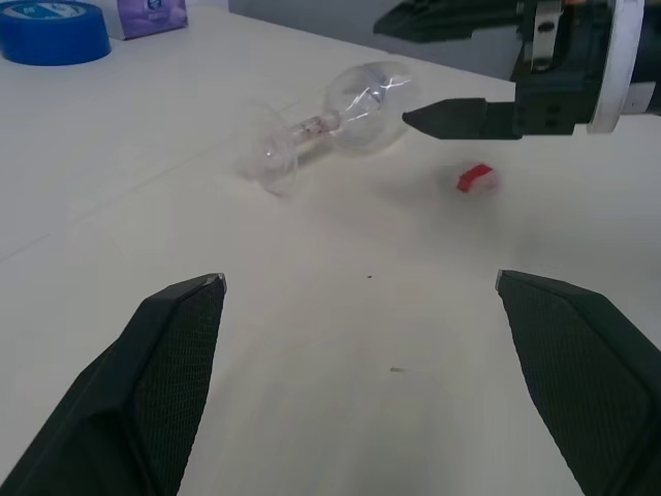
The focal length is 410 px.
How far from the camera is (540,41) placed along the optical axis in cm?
18.7

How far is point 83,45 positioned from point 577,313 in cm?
58.7

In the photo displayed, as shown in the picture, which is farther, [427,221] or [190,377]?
[427,221]

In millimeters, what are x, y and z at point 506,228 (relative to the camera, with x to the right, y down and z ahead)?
(127, -15, 295)

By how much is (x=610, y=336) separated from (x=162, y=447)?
2.97 inches

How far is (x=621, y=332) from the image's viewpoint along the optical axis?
0.219 feet

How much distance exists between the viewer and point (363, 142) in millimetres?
368

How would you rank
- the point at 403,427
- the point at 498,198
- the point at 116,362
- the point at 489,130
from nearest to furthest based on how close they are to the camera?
1. the point at 116,362
2. the point at 403,427
3. the point at 489,130
4. the point at 498,198

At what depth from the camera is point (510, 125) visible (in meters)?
0.234

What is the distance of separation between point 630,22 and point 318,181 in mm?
209

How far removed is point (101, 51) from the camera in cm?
50.3

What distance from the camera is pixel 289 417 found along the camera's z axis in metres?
0.177

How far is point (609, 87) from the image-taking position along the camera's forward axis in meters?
0.184

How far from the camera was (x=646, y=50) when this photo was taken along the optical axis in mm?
179

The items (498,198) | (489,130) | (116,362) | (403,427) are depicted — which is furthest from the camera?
(498,198)

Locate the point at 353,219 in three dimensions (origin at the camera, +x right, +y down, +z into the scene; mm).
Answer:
(16, -21, 291)

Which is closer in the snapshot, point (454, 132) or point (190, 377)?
point (190, 377)

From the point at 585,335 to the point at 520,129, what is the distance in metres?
0.175

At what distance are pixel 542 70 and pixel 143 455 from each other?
0.219 metres

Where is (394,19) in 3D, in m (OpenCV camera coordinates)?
(0.036, -0.131, 0.230)

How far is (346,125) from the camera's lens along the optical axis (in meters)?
0.369

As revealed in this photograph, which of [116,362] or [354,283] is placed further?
[354,283]
